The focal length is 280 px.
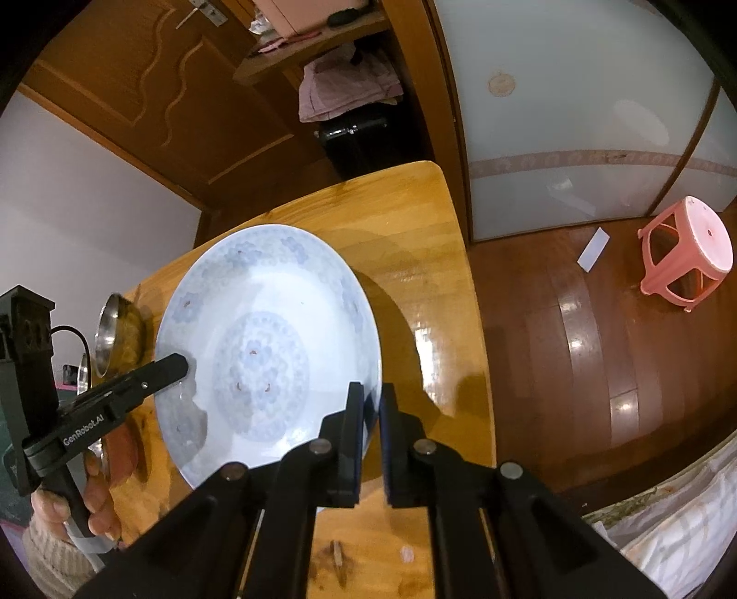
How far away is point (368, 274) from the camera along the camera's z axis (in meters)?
0.185

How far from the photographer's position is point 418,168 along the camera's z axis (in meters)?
0.192

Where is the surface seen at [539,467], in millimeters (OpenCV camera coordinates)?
(493, 437, 624)

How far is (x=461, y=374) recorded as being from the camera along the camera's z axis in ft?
0.492

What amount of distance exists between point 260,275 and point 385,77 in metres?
0.667

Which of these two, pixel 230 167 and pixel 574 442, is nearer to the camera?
pixel 574 442

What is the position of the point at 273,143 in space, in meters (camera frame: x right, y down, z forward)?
(-0.427, -0.772, 1.031)

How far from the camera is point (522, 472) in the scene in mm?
61

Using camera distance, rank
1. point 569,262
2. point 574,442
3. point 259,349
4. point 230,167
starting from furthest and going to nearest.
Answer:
point 230,167 → point 569,262 → point 574,442 → point 259,349

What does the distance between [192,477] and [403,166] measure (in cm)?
27.3

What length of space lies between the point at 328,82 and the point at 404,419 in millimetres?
823

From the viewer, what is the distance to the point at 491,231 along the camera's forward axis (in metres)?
0.776

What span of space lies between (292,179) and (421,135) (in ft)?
2.737

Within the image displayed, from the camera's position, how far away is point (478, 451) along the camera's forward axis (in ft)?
0.446

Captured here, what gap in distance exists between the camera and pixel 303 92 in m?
0.593

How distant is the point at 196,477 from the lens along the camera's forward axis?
139 millimetres

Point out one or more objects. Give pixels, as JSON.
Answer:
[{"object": "steel bowls", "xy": [115, 337]}]

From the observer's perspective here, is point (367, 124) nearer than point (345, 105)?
No
